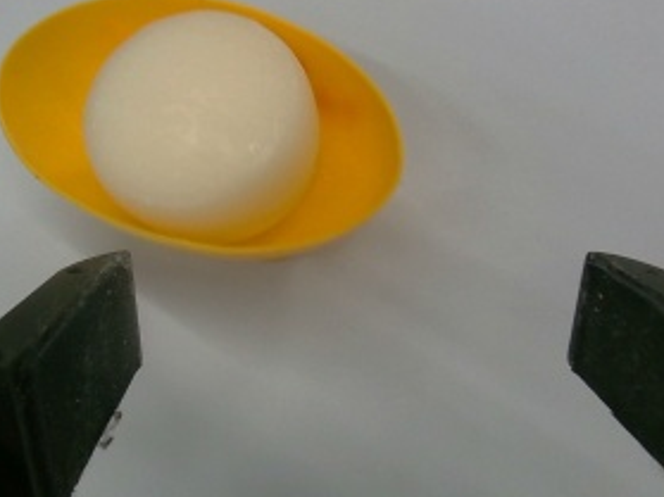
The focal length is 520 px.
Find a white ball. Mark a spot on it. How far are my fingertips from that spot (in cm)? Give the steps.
Where the fingertips would meet: pixel (354, 279), depth: about 11.2 cm
White ball: pixel (201, 115), depth: about 13.7 cm
Forward = object depth - fingertip depth = 13.7 - 11.2 = 2.5 cm
Right of the fingertips: about -3.9 cm
Down from the fingertips: about -4.2 cm
Straight-line distance = sqrt(forward^2 + right^2 + down^2) = sqrt(2.5^2 + (-3.9)^2 + (-4.2)^2) = 6.3 cm
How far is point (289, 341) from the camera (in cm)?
18.0
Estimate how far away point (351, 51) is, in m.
0.209
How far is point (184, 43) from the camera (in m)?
0.144
